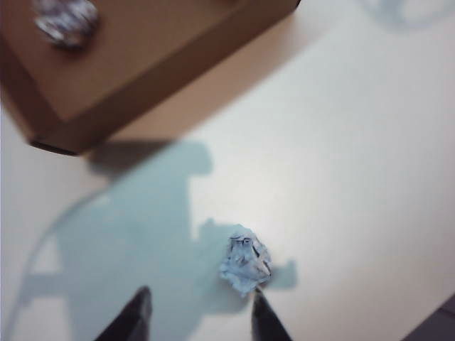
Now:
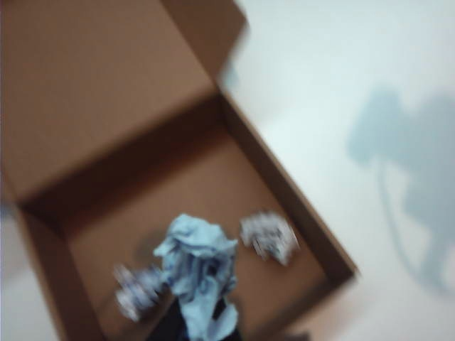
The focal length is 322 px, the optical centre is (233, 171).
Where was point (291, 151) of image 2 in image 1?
out of view
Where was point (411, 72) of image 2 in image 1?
out of view
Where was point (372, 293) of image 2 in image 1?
[330, 27]
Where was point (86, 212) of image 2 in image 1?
out of view
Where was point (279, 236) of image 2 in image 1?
out of view
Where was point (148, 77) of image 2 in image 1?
out of view
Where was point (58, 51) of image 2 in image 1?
out of view
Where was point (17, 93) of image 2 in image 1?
out of view
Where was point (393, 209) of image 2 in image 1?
out of view
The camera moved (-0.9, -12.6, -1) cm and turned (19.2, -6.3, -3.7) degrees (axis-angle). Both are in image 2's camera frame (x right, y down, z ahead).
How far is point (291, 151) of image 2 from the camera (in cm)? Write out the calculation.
In image 1: out of view, so can't triangulate
Depth by eye ~ 33.3 cm
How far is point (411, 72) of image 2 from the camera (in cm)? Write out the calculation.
In image 1: out of view, so can't triangulate
Depth by eye ~ 35.9 cm
